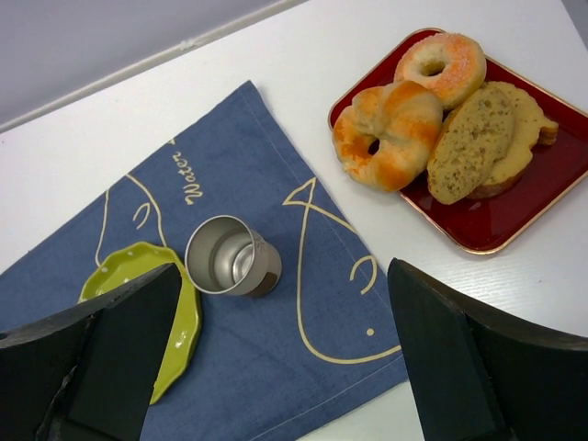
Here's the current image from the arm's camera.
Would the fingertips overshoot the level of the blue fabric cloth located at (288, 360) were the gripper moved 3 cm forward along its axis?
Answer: no
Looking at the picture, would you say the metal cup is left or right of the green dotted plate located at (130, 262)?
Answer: right
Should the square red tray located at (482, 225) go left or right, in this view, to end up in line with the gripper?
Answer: left
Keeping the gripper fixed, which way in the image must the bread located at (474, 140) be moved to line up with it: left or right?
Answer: left
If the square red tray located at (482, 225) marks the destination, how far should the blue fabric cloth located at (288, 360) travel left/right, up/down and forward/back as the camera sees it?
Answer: 18.6 cm to the right, 13.9 cm up, 2.5 cm back
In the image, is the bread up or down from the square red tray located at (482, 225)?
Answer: up
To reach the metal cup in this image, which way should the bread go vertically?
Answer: down
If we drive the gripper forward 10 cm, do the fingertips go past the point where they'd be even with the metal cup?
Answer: no
